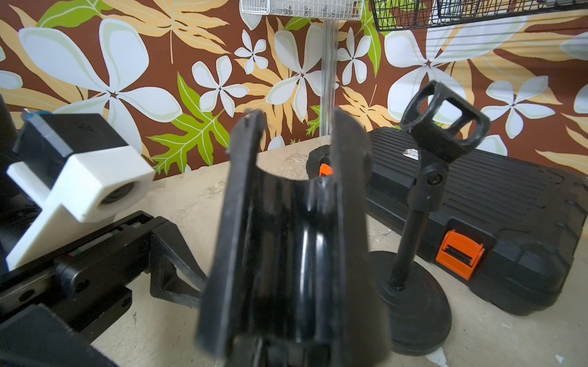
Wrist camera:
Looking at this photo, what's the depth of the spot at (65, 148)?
It's 9 cm away.

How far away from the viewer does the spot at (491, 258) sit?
That's 21 cm.

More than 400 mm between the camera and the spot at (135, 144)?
yes

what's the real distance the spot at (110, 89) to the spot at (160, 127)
Estimated: 11 cm.

